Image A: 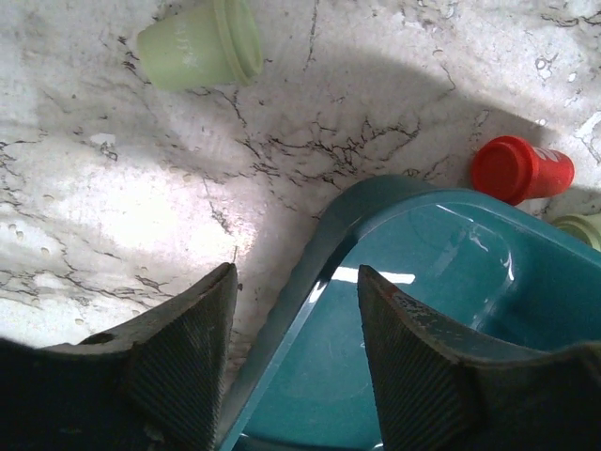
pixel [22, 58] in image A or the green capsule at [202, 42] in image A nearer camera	the green capsule at [202, 42] in image A
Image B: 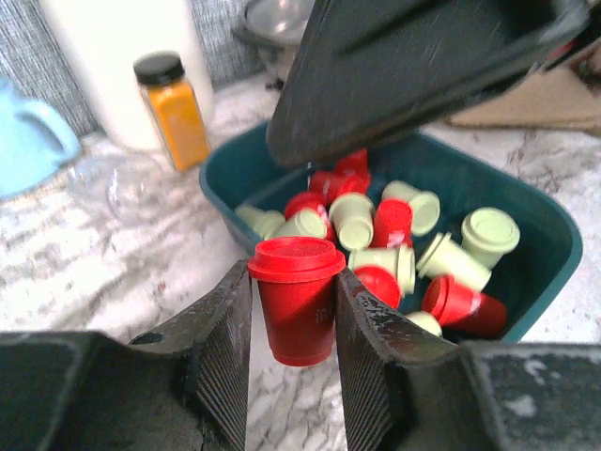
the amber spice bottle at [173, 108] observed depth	335 mm
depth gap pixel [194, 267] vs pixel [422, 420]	254 mm
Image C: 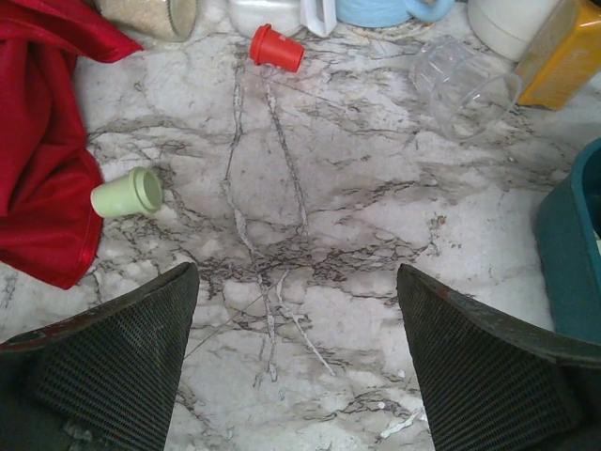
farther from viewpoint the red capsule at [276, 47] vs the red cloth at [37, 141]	the red capsule
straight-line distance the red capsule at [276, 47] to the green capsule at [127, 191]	177 mm
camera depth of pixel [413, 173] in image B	313 mm
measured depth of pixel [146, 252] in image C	274 mm
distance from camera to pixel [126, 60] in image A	161 mm
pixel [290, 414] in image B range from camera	220 mm
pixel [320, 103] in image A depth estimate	179 mm
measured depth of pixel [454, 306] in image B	225 mm
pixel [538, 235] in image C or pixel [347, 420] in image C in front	pixel [347, 420] in image C
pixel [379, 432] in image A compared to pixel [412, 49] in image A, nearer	pixel [412, 49] in image A
